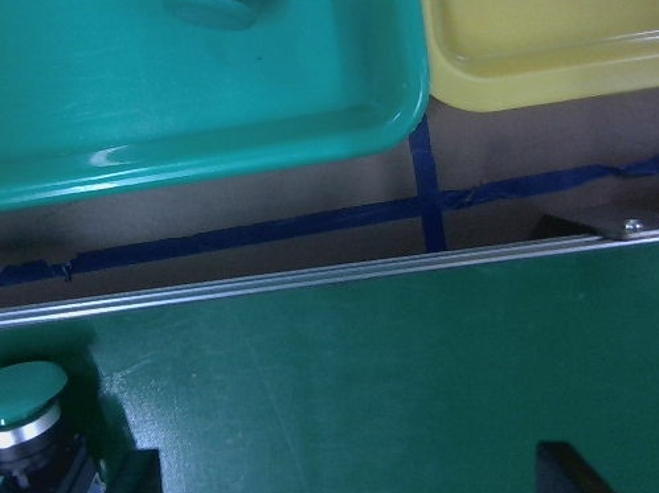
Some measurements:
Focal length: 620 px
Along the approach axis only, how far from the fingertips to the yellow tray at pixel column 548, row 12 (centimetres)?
13.5
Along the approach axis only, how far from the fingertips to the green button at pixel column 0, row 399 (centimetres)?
6.1
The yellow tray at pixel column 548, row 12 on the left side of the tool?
No.
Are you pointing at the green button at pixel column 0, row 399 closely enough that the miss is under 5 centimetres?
No.
